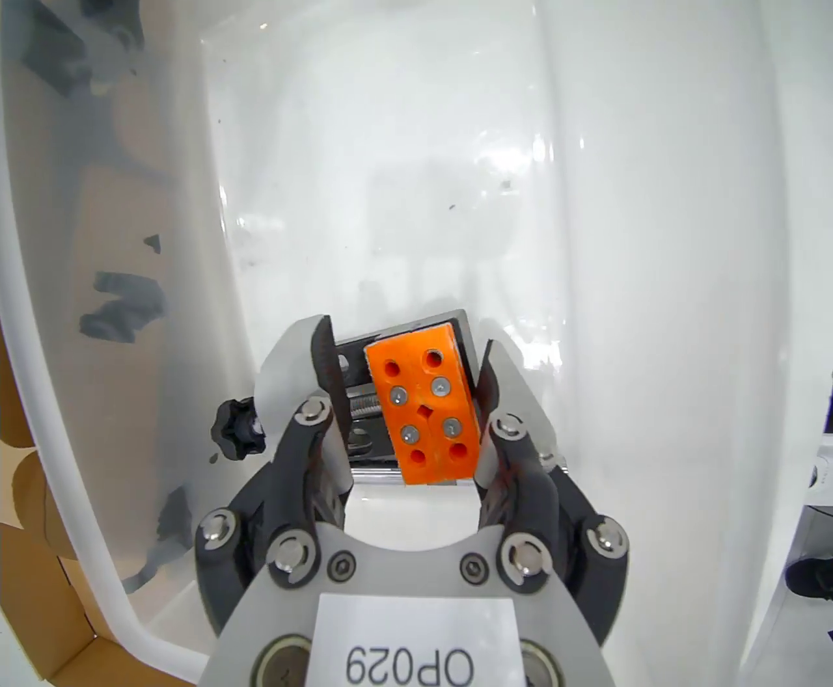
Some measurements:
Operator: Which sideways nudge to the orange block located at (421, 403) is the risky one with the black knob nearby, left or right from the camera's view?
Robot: Left.
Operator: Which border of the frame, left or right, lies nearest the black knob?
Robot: Left.
